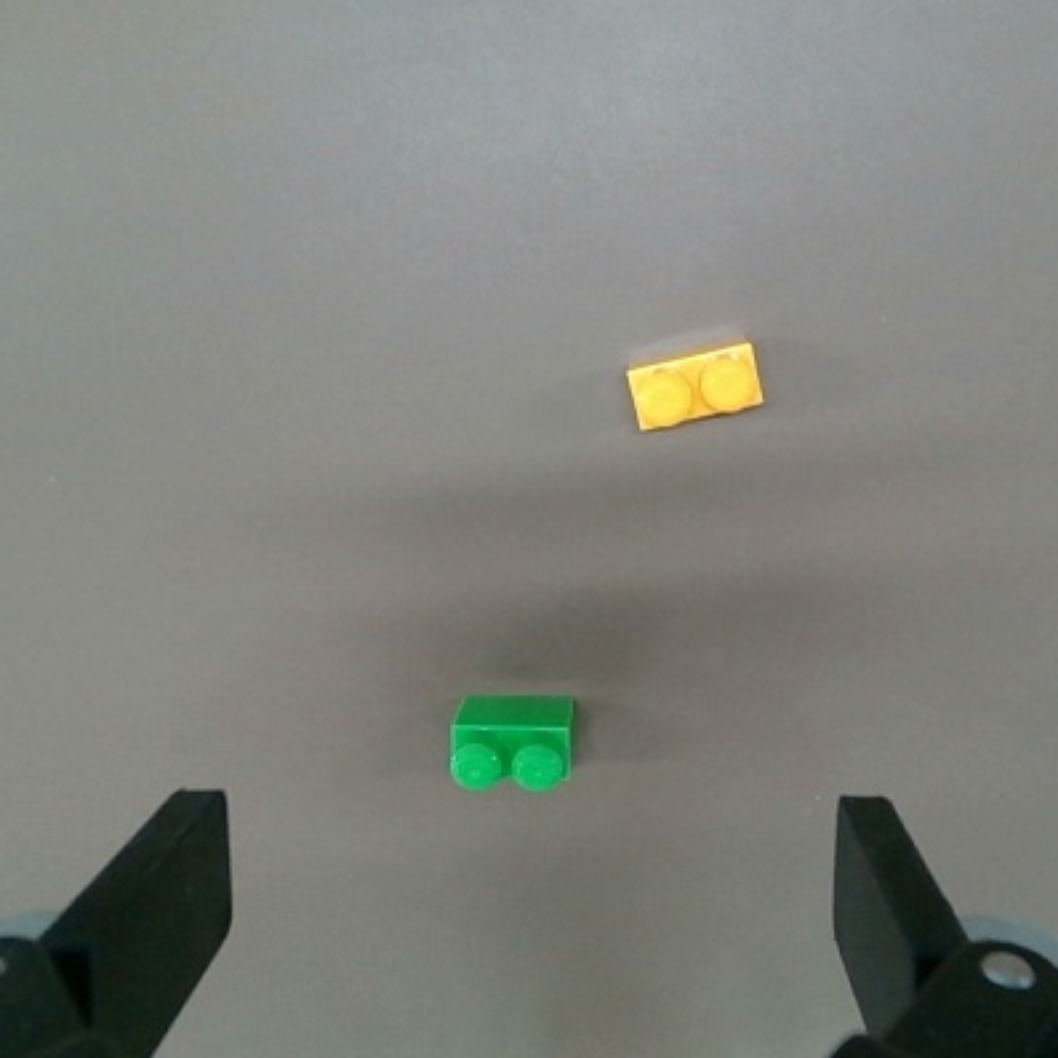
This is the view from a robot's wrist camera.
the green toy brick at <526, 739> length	6.2 cm
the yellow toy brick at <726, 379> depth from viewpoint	49.5 cm
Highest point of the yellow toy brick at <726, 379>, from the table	4.9 cm
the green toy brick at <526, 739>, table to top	5.2 cm
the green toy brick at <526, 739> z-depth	53.9 cm
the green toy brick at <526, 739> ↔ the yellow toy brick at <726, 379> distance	21.5 cm
